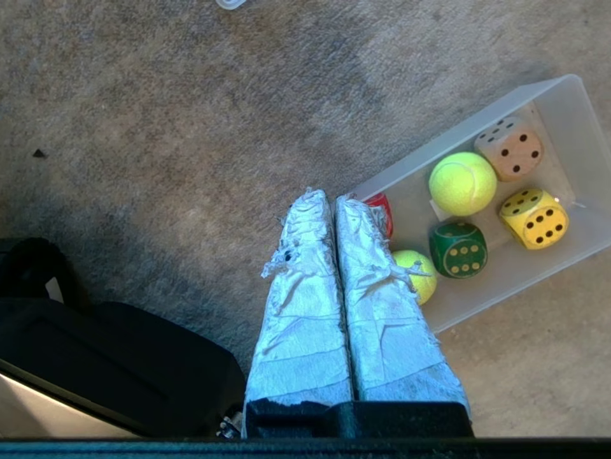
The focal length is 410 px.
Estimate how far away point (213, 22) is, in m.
0.409
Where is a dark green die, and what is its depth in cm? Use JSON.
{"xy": [457, 248], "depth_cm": 42.9}
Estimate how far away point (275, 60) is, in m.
0.420
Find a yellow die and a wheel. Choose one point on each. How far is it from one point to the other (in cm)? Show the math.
Yellow die: pixel (534, 217), depth ≈ 41.7 cm
Wheel: pixel (7, 267), depth ≈ 40.8 cm
Gap in the image plane ≈ 53.4 cm
Depth gap = 41.7 − 40.8 = 0.9 cm
Total distance = √(gap in the image plane² + depth gap²) = √(53.4² + 0.9²) = 53.4 cm
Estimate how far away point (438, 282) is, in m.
0.483
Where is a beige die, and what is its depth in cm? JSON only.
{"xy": [509, 147], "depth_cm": 39.2}
